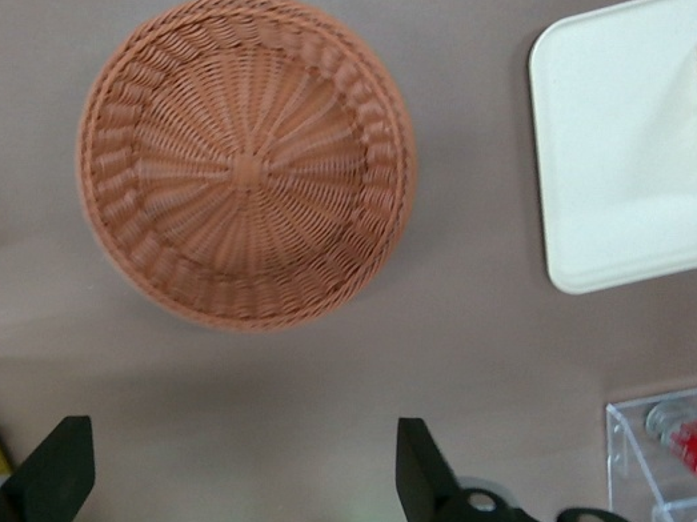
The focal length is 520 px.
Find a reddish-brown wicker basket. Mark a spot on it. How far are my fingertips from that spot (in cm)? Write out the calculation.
Where the fingertips would meet: pixel (249, 425), depth ~ 16.3 cm
Reddish-brown wicker basket: pixel (247, 167), depth ~ 48.4 cm
Ahead = object depth - fingertip depth = 48.4 - 16.3 = 32.1 cm
Right of the fingertips ~ -2.6 cm
Down from the fingertips ~ -13.9 cm
Distance = sqrt(ahead**2 + right**2 + down**2) = sqrt(32.1**2 + (-2.6)**2 + (-13.9)**2) = 35.1 cm
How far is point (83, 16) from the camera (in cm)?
45.3
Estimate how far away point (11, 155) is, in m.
0.49
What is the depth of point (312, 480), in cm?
62.3
